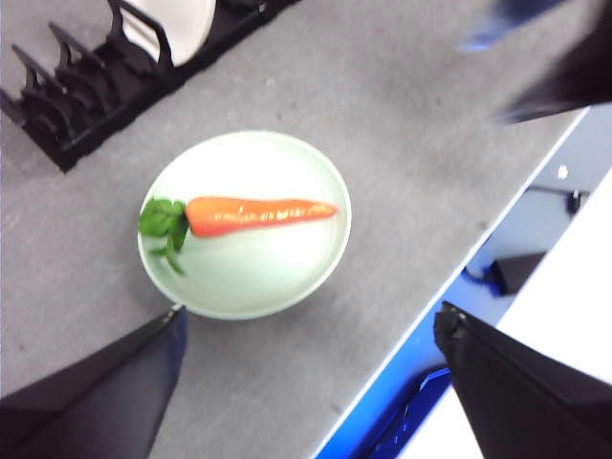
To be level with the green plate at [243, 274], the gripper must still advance 25 centimeters.
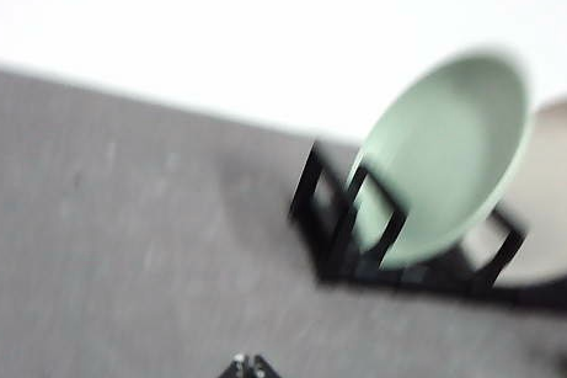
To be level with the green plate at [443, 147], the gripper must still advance 41 centimeters.
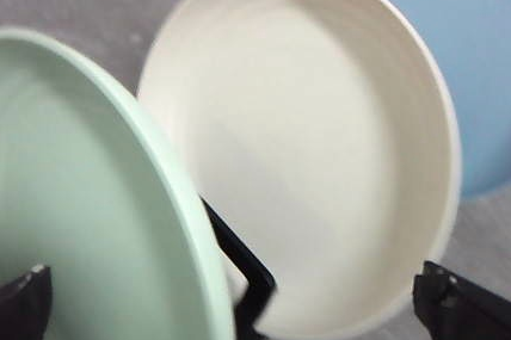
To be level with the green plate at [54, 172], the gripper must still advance 10 centimeters.
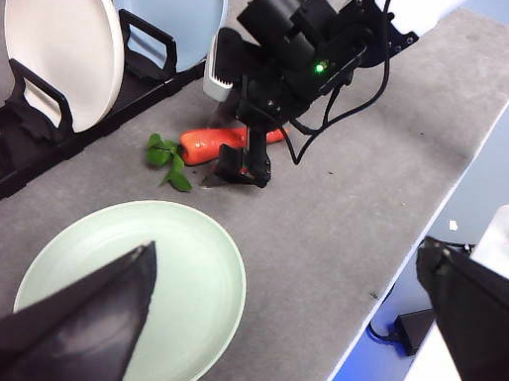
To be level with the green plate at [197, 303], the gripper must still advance 24 centimeters.
